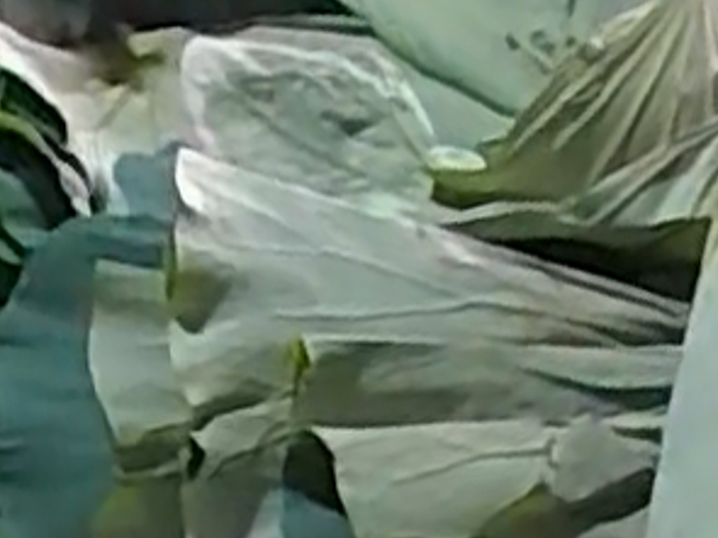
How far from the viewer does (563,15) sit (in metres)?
1.220

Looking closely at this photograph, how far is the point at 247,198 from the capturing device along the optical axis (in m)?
0.772

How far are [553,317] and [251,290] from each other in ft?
0.496

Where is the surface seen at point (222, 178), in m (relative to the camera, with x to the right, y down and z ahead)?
(-0.063, -0.042, 0.768)

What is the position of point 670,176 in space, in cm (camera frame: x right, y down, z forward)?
(16.6, -5.0, 85.3)

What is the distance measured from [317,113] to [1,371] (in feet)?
0.844

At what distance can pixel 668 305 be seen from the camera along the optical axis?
31.85 inches

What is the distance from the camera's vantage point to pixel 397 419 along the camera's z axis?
745 millimetres

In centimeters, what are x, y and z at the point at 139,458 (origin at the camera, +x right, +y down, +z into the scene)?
(-9.6, 8.4, 73.3)

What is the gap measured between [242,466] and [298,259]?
101mm

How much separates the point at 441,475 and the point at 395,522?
0.105 feet

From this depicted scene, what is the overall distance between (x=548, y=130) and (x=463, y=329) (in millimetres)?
170

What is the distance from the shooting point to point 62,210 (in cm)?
89.1

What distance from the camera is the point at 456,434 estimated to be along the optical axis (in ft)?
2.460

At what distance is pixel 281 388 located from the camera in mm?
739

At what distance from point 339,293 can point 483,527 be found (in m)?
0.132

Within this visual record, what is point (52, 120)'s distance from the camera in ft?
3.082

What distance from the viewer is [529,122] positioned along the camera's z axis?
3.011 feet
